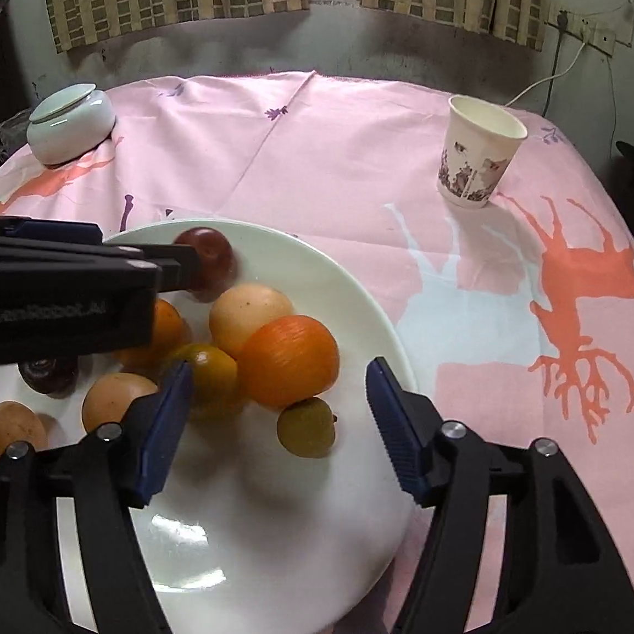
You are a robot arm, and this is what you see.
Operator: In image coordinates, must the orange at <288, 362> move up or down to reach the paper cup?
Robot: Up.
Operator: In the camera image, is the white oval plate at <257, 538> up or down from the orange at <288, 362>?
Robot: Down.
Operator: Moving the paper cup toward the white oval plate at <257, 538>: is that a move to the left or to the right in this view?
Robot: Left.
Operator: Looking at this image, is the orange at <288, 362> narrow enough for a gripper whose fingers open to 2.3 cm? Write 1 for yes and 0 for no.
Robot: 0
